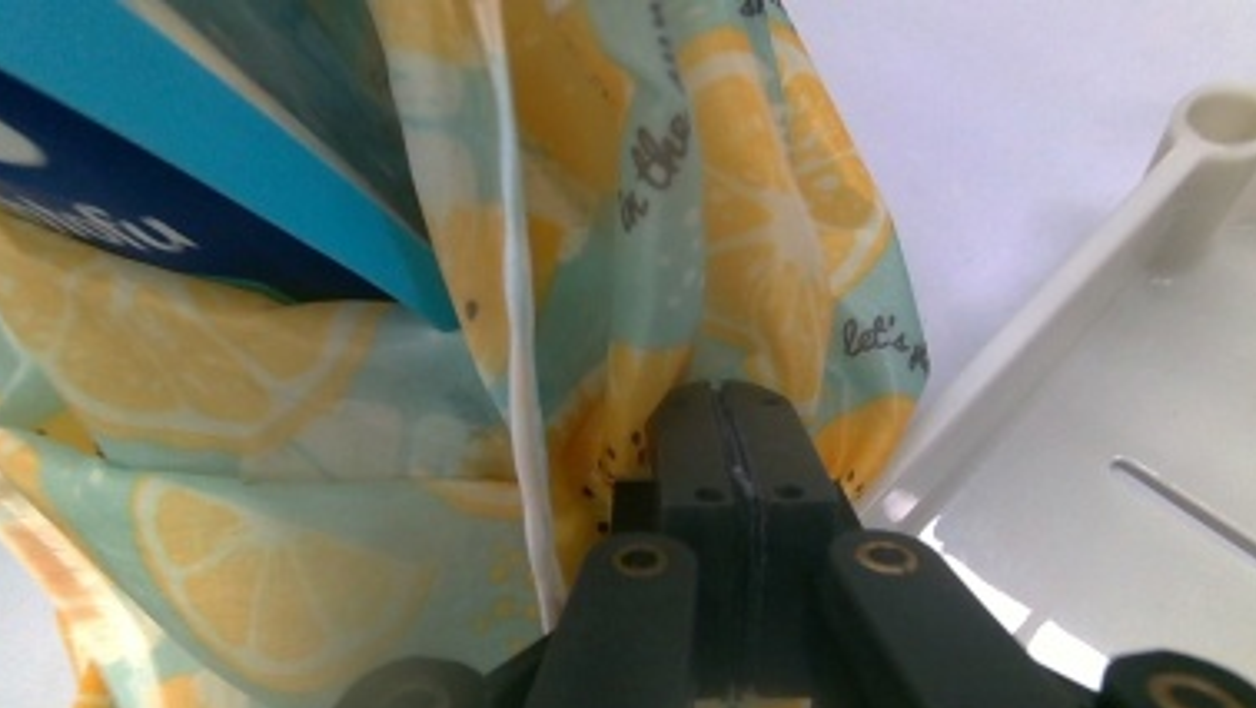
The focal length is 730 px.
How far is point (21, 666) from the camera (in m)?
0.204
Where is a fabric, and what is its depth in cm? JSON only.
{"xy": [290, 486], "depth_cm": 10.6}
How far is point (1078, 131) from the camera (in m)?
0.173
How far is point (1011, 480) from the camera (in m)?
0.145
